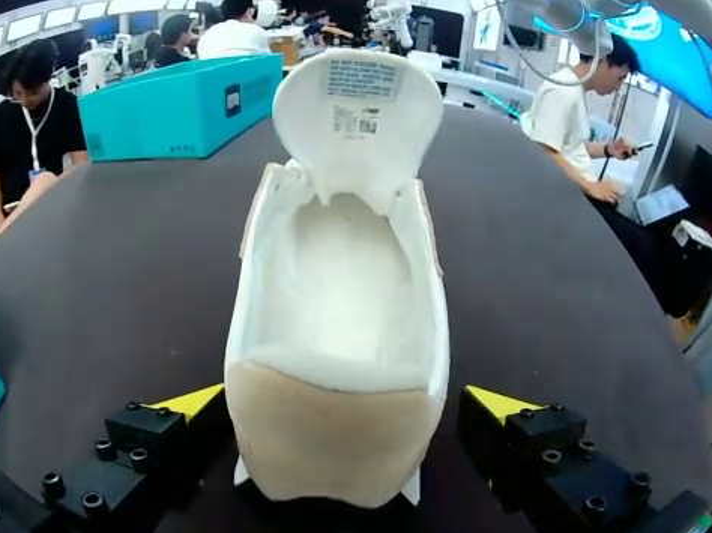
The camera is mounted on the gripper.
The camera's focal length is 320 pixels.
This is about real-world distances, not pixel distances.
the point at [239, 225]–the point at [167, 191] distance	5.9 inches
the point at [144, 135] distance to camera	16.0 inches
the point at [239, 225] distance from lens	11.8 inches
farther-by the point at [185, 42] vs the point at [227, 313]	50.5 inches
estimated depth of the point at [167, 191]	13.8 inches
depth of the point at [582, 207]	16.5 inches
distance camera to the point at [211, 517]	4.4 inches
